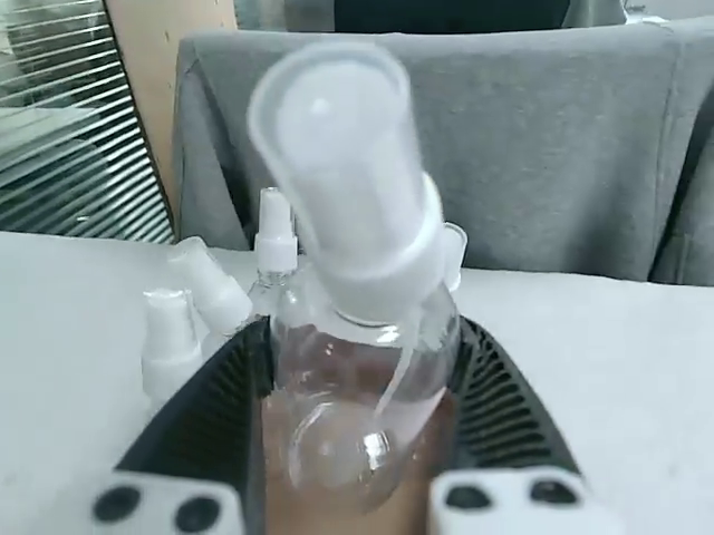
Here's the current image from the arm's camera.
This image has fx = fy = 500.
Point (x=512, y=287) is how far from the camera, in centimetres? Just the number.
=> 45.0
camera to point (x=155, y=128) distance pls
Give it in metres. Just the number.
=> 1.087
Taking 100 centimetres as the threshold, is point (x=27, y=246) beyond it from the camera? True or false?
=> false
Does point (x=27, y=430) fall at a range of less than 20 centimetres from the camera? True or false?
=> false
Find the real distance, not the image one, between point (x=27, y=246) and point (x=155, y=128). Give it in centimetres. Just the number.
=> 60.4
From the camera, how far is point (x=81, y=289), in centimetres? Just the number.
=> 47.9
